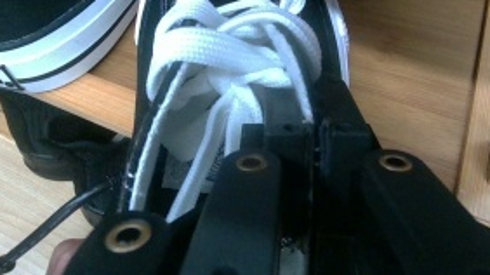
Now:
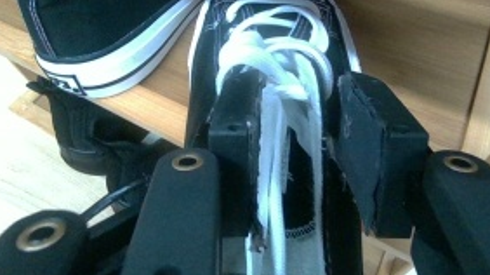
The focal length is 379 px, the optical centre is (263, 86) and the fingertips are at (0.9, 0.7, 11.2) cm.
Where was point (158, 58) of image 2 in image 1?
[111, 40]
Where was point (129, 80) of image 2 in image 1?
[74, 69]
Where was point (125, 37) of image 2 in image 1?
[63, 16]
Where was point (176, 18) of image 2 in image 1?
out of view
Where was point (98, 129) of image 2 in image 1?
[54, 130]
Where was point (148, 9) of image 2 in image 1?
out of view
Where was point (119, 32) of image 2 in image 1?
[53, 10]
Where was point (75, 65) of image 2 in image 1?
[2, 53]
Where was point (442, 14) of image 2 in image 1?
out of view
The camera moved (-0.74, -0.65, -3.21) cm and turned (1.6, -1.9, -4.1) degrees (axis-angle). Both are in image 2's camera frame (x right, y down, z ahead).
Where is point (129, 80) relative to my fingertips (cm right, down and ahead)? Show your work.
In image 1: (74, 69)
Lens distortion: small
Corrected for the turn = (74, 69) rotated by (-1.6, 1.9, 4.1) degrees = (91, 67)
Shift in x = 91 - 129 = -38 px
Pixels from centre = 91 - 263 = -172 px
Depth = (focal length · move right - pixels from centre · move ahead) / shift = (379 · (-0.74) - (-172) · (-3.21)) / (-38) = (-280.46 - 552.12) / (-38) = -832.58 / (-38) = 21.9 cm
Right of the camera = (x - centre x) · depth / focal length = (129 - 263) · 21.9 / 379 = -7.7 cm
Down from the camera = (y - centre y) · depth / focal length = (80 - 86) · 21.9 / 379 = -0.3 cm
Offset = (right, down, depth) - fingertips = (-7.7, -0.3, 21.9) - (0.9, 0.7, 11.2) = (-8.6, -1.0, 10.7) cm
Between the fingers? no
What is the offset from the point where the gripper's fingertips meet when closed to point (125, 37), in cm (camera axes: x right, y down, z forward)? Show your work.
In image 1: (63, 16)
Lens distortion: small
Corrected for the turn = (63, 16) rotated by (-1.6, 1.9, 4.1) degrees = (85, 15)
Shift in x = 85 - 125 = -40 px
Pixels from centre = 85 - 263 = -178 px
Depth = (focal length · move right - pixels from centre · move ahead) / shift = (379 · (-0.74) - (-178) · (-3.21)) / (-40) = (-280.46 - 571.38) / (-40) = -851.84 / (-40) = 21.3 cm
Right of the camera = (x - centre x) · depth / focal length = (125 - 263) · 21.3 / 379 = -7.8 cm
Down from the camera = (y - centre y) · depth / focal length = (37 - 86) · 21.3 / 379 = -2.8 cm
Offset = (right, down, depth) - fingertips = (-7.8, -2.8, 21.3) - (0.9, 0.7, 11.2) = (-8.7, -3.5, 10.1) cm
Between the fingers? no
